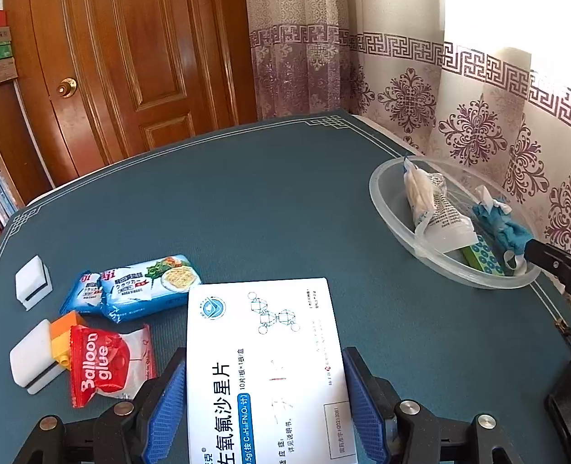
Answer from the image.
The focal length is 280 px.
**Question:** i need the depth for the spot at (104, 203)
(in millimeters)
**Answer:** Roughly 365 millimeters from the viewpoint.

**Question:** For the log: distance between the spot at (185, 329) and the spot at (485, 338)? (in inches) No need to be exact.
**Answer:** Close to 10 inches.

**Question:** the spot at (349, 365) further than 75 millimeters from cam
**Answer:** yes

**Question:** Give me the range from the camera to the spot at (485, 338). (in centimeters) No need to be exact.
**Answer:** 19 centimeters or so.

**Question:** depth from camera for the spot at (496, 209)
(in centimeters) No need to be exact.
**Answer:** Maybe 27 centimeters.

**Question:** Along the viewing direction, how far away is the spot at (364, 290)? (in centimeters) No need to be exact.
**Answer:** I'd estimate 23 centimeters.

